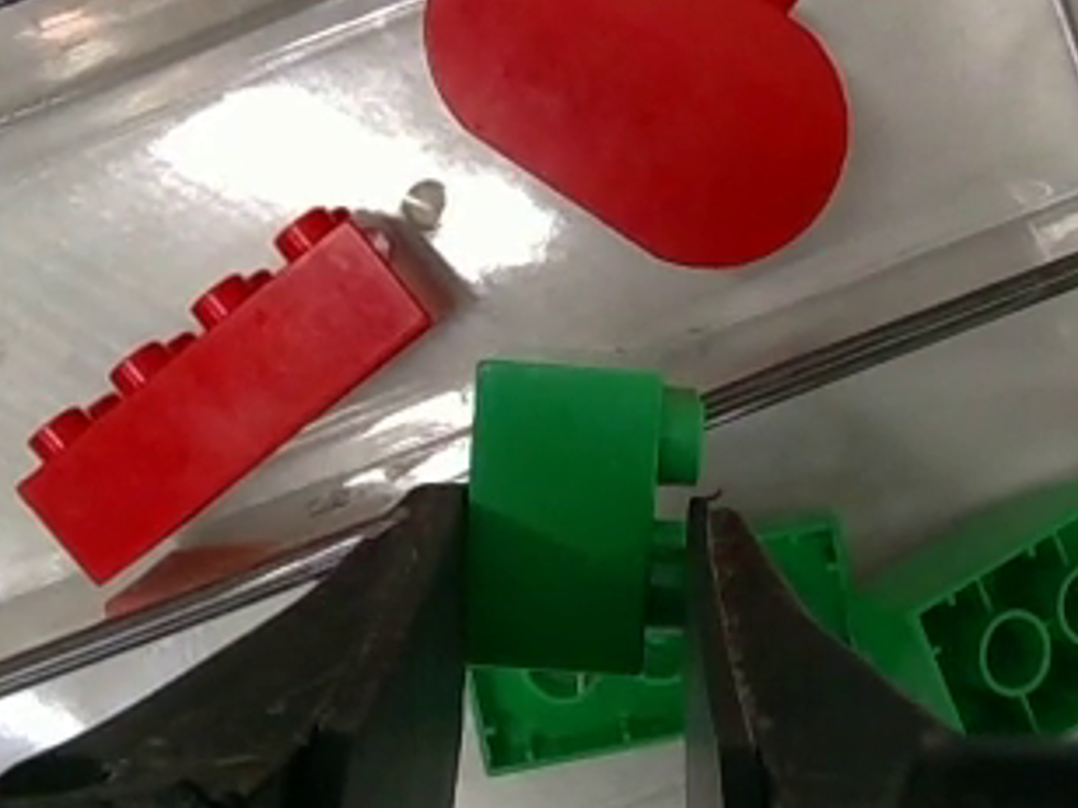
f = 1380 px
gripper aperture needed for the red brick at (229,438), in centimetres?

2.0cm

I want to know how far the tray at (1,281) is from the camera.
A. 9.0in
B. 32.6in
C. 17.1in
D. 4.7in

A

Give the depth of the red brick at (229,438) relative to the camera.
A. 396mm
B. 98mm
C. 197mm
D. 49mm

C

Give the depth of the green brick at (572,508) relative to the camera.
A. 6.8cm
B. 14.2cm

B

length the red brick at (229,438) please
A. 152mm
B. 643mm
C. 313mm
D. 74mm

D

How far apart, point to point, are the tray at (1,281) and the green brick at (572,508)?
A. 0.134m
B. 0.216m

A

